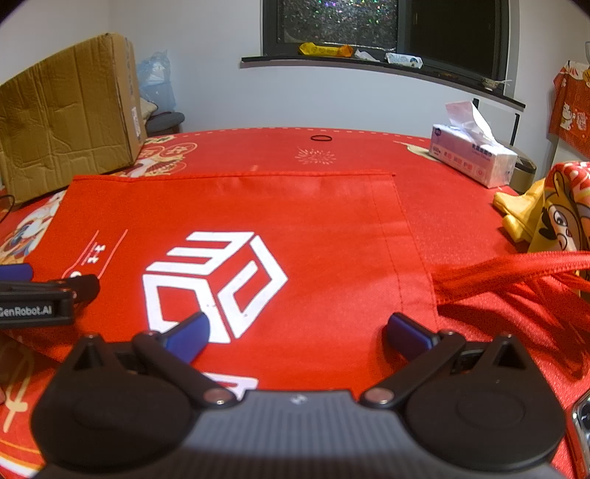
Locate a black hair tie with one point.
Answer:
(322, 139)

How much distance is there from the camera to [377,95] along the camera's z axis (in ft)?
3.595

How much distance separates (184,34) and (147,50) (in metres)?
0.208

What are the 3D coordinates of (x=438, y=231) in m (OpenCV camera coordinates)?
(0.131, -0.018, 0.231)

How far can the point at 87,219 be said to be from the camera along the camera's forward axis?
0.226 metres

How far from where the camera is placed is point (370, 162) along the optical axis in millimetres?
376

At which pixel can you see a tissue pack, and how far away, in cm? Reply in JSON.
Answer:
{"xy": [475, 158], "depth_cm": 33.5}

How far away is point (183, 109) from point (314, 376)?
134.8 centimetres

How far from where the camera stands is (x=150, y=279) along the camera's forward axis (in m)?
0.172

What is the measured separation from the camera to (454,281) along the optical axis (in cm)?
15.1

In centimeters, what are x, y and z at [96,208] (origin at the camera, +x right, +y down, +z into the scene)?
(-22.3, -4.7, 23.7)

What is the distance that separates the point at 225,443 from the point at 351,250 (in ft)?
0.547

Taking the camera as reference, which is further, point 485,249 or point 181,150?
point 181,150

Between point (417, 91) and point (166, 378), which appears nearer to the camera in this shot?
point (166, 378)

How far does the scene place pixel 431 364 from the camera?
6.9 cm

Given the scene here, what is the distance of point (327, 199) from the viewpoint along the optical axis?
0.794 ft

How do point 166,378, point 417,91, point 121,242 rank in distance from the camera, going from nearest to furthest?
point 166,378 < point 121,242 < point 417,91

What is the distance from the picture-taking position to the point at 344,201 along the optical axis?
239 millimetres

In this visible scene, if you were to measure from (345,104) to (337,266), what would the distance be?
1185 millimetres
